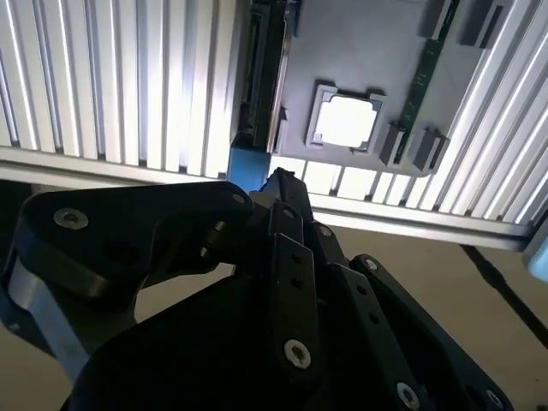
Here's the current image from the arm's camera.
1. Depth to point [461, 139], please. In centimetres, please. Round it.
It's 33 centimetres away.
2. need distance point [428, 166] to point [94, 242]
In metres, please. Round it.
Roughly 0.31 metres in a straight line.
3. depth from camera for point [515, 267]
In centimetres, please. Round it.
Approximately 46 centimetres.
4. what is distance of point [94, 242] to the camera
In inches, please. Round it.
That's 3 inches.
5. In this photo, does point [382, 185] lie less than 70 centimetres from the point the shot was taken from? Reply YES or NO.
YES
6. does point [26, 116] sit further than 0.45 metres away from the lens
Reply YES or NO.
NO
